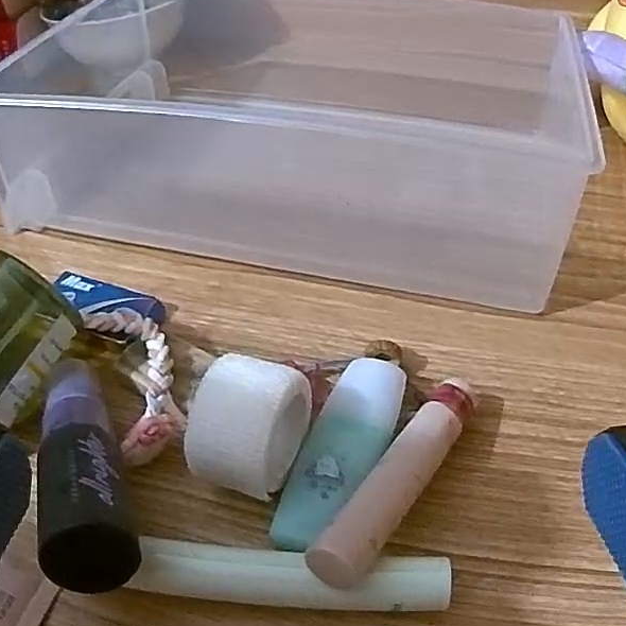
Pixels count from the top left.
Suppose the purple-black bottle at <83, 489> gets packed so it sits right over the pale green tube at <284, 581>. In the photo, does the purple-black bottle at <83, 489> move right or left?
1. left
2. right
2
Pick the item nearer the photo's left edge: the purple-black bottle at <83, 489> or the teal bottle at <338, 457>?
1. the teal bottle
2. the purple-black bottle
2
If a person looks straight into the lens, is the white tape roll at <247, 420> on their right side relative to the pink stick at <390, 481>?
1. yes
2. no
1
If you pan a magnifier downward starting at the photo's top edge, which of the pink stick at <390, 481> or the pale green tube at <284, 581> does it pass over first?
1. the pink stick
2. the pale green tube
1
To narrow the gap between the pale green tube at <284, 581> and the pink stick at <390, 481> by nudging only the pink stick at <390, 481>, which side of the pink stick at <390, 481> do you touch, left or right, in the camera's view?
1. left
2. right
2
